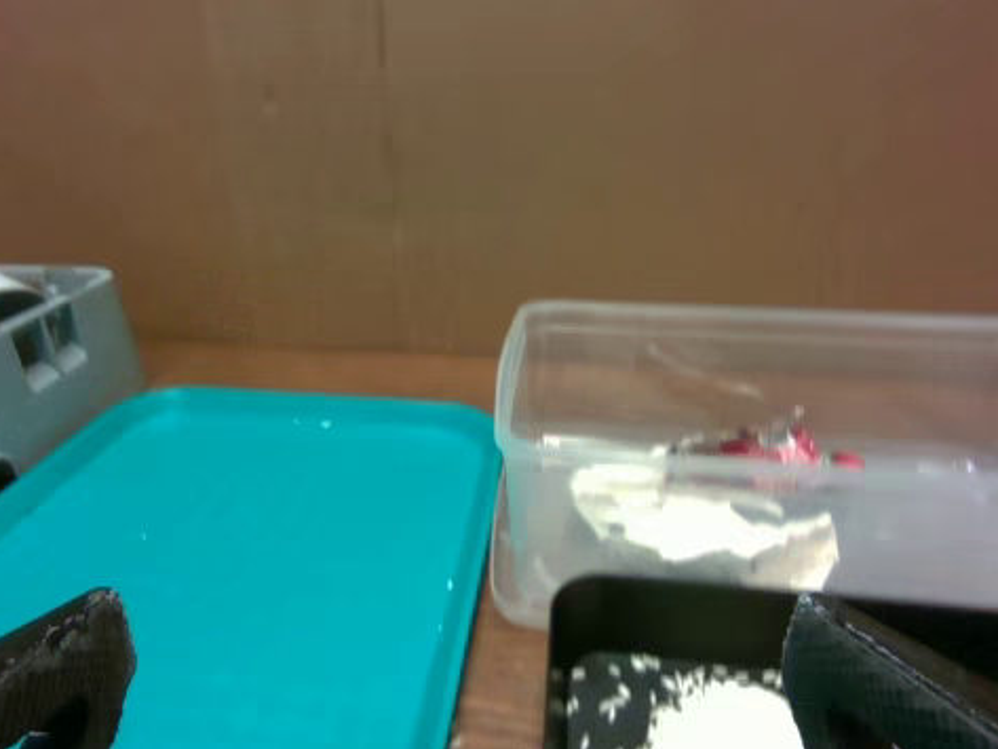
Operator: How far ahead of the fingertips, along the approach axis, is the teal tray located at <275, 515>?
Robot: 27.4 centimeters.
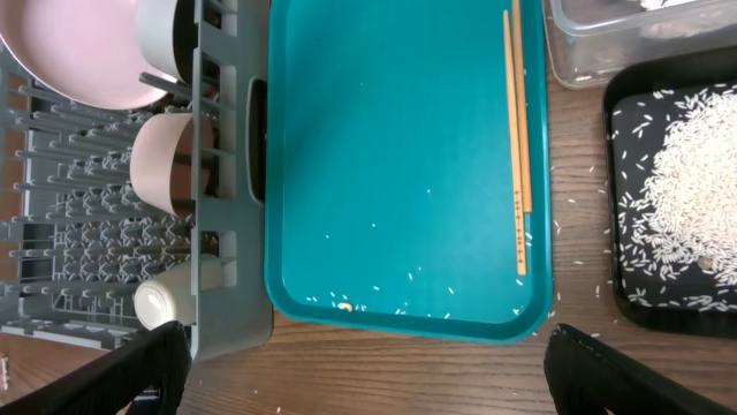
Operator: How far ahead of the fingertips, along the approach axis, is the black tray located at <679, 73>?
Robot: 21.3 centimeters.
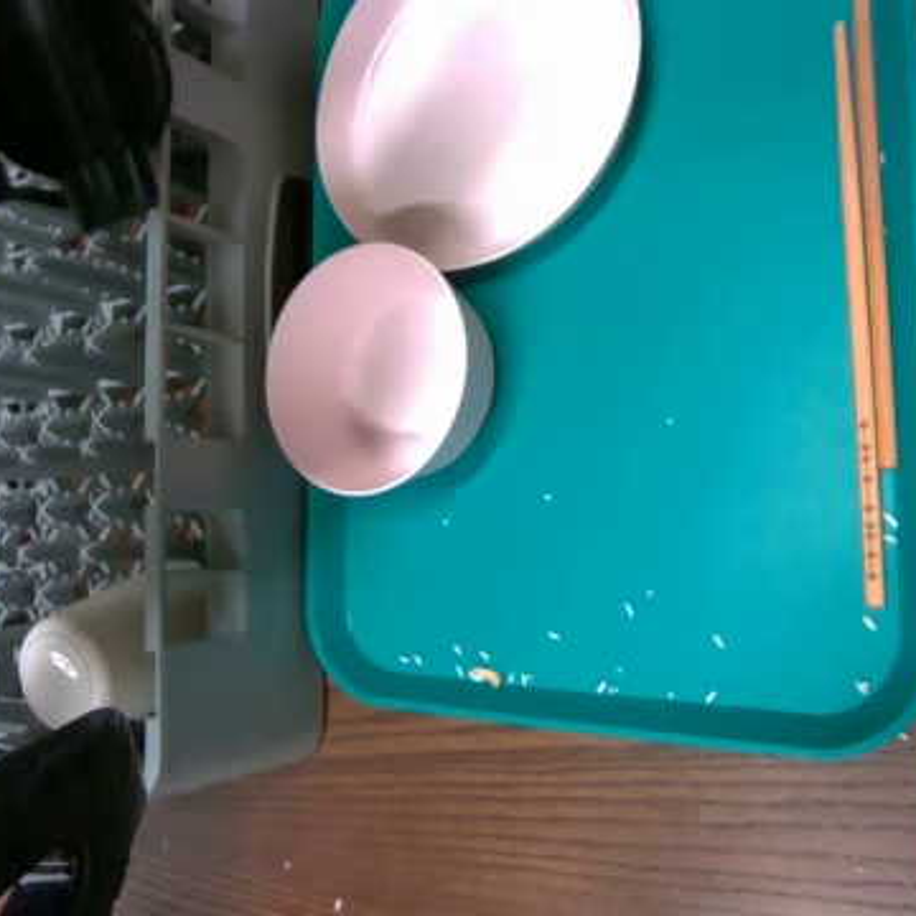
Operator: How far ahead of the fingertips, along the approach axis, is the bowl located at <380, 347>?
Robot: 33.8 centimeters.
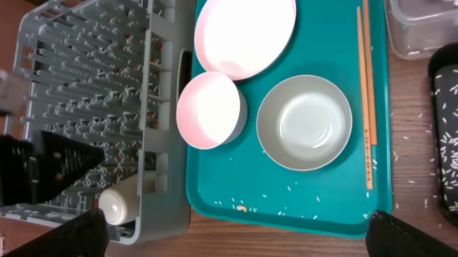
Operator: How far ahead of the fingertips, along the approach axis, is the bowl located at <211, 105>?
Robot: 35.3 centimeters.
